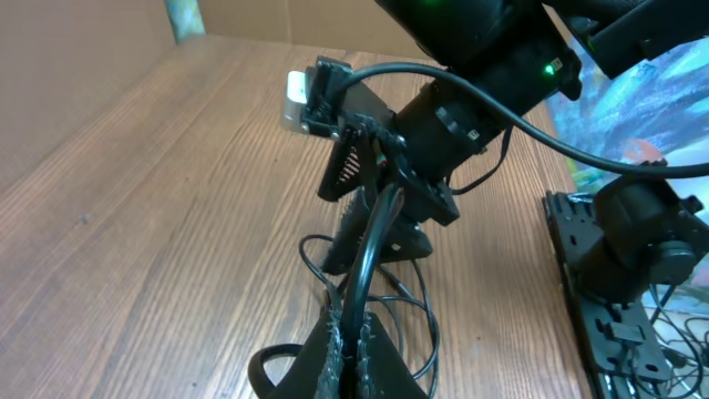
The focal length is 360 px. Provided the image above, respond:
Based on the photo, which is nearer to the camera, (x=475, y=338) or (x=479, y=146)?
(x=479, y=146)

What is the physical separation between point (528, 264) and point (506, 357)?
0.424 ft

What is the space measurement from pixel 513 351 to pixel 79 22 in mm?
764

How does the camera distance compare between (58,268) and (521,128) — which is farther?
(58,268)

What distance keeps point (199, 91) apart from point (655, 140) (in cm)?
104.6

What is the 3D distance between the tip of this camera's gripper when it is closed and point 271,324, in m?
0.314

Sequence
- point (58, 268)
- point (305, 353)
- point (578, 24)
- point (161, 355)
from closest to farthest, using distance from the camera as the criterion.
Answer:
point (305, 353) → point (578, 24) → point (161, 355) → point (58, 268)

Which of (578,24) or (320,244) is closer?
(578,24)

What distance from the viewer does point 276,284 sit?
16.25 inches

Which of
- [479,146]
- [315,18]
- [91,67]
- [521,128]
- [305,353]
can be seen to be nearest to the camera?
[305,353]

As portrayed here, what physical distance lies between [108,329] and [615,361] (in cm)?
51.0

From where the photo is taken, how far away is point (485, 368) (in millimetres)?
360

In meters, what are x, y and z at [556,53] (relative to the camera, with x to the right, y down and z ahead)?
(0.112, -0.082, 0.199)

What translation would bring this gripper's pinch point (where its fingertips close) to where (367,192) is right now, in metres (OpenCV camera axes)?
(0.008, -0.039, 0.134)

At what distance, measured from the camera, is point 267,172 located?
0.538m

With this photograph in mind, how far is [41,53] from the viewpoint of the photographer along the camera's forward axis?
1.675ft

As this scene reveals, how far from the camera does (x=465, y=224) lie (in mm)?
488

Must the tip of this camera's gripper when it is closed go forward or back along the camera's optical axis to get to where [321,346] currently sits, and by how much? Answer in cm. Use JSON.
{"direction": "back", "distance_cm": 2.4}

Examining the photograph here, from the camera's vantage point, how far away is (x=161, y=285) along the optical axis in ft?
1.328

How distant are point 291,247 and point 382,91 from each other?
0.400m

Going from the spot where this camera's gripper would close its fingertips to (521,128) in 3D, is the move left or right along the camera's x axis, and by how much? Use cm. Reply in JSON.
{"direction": "right", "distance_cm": 9.8}

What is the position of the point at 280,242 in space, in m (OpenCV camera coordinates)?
(-0.094, 0.053, 0.453)

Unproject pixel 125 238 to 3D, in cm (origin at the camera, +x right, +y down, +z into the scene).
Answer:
(-28.6, 4.8, 44.5)

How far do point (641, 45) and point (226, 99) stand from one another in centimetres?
63.1

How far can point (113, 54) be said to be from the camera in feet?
2.083

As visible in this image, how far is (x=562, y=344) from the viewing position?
0.380 meters

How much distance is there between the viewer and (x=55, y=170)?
1.705 feet
